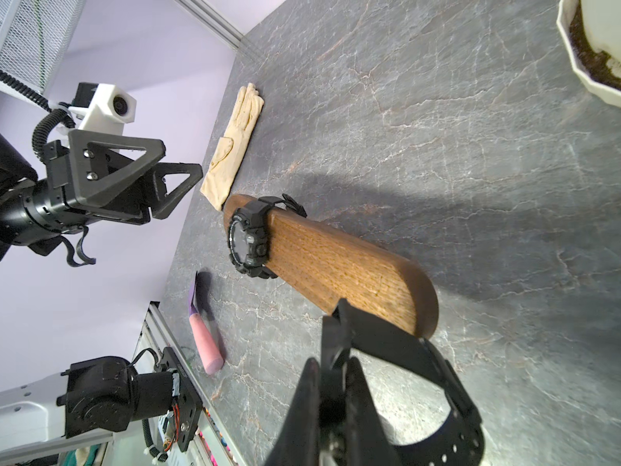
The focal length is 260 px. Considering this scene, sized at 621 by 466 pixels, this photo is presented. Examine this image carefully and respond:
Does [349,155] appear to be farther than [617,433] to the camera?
Yes

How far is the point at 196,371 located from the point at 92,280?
373 millimetres

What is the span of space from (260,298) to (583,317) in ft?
1.057

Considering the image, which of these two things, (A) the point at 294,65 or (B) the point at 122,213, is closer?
(B) the point at 122,213

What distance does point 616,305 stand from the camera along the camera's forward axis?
0.129m

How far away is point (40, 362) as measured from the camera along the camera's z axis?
0.610m

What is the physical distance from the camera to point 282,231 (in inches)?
8.52

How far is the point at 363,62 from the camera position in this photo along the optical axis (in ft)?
1.057

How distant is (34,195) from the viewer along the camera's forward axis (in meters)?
0.264

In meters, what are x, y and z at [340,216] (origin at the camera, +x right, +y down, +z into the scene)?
(0.035, -0.017, 0.291)

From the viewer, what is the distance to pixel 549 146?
164mm

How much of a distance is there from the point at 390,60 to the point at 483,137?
0.152 meters

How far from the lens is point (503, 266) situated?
17.0 cm

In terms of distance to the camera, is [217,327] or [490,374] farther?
[217,327]

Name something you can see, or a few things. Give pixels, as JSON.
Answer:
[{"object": "black perforated strap", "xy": [459, 399]}]

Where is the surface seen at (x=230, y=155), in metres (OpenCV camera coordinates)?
(-0.164, -0.151, 0.554)

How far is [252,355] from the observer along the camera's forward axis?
0.351 m

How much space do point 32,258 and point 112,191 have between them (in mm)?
514
